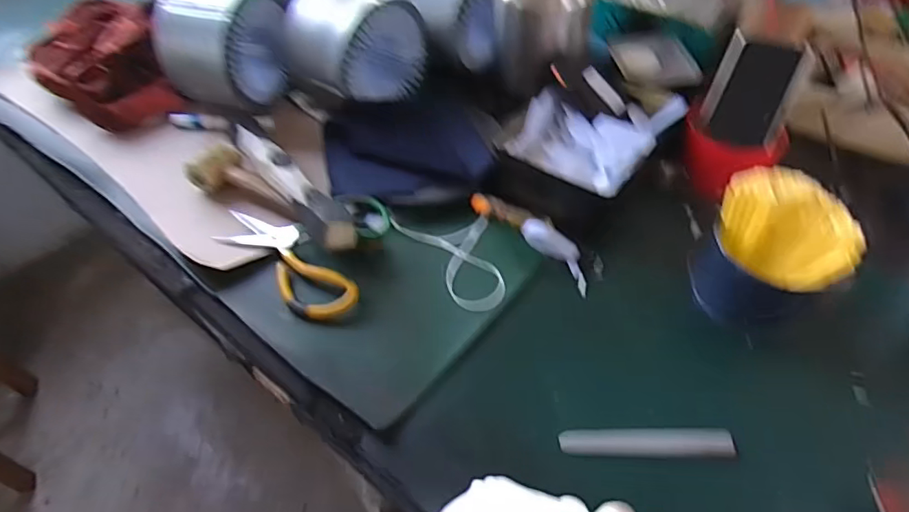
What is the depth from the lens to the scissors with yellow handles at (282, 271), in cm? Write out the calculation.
Edge pixels: (230, 210), (347, 316)
Actual span across the view ≈ 15.9 cm
Span in the image = √((347 - 230)² + (316 - 210)²) = 158 px
Focal length ≈ 540 px
Distance from the camera = focal length × actual span / span in the image = 540 × 15.9 / 158 = 54.3 cm
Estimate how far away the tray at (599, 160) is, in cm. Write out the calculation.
Edge pixels: (680, 96), (568, 233)
Actual span across the view ≈ 20.3 cm
Span in the image = √((680 - 568)² + (233 - 96)²) = 177 px
Distance from the camera = focal length × actual span / span in the image = 540 × 20.3 / 177 = 61.9 cm
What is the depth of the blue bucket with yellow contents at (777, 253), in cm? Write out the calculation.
Edge pixels: (692, 249), (866, 249)
Actual span across the view ≈ 15.5 cm
Span in the image = 866 - 692 = 174 px
Distance from the camera = focal length × actual span / span in the image = 540 × 15.5 / 174 = 48.1 cm
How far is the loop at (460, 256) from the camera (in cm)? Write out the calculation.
Edge pixels: (391, 215), (471, 311)
Actual span across the view ≈ 12.8 cm
Span in the image = √((471 - 391)² + (311 - 215)²) = 125 px
Distance from the camera = focal length × actual span / span in the image = 540 × 12.8 / 125 = 55.3 cm
